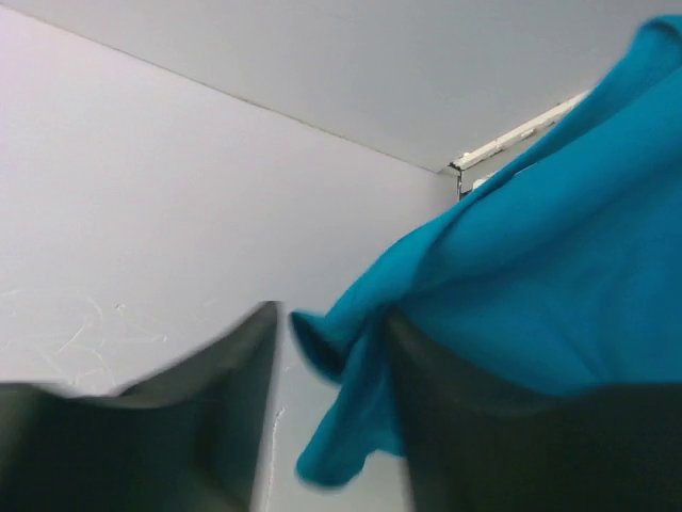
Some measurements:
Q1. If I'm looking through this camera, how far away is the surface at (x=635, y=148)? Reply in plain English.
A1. Roughly 5.3 in.

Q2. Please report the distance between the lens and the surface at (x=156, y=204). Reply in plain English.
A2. Roughly 10.8 in.

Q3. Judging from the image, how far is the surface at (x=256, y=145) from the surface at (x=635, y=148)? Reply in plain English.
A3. Around 9.6 in.

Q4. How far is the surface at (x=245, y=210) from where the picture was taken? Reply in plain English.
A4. I'd say 11.8 in.

